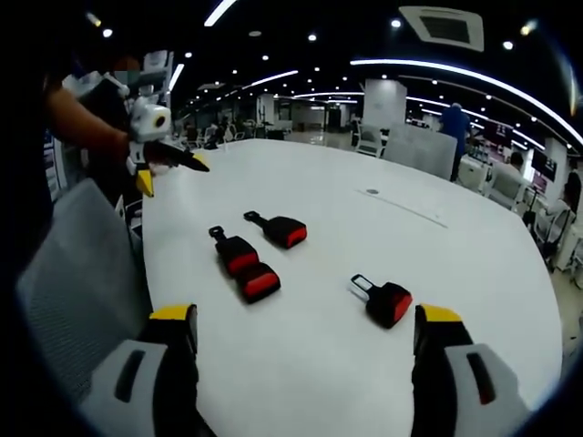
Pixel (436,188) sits 66.4 centimetres from the camera.
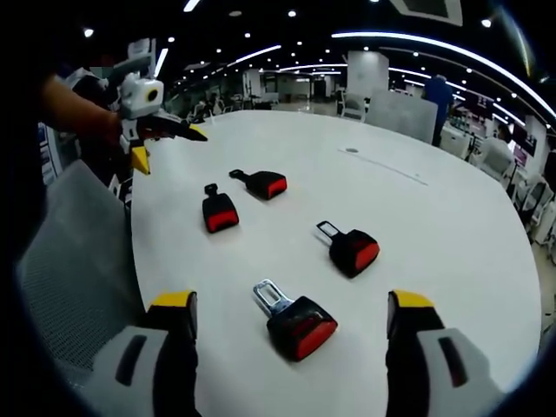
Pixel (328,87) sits 489.8 centimetres from the camera.
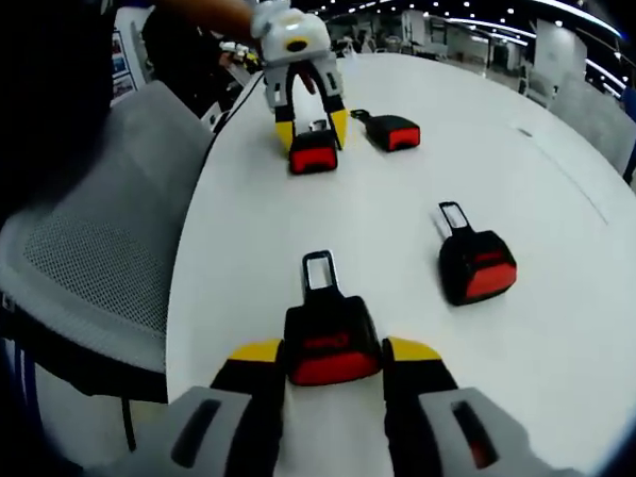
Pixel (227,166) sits 28.9 centimetres from the camera.
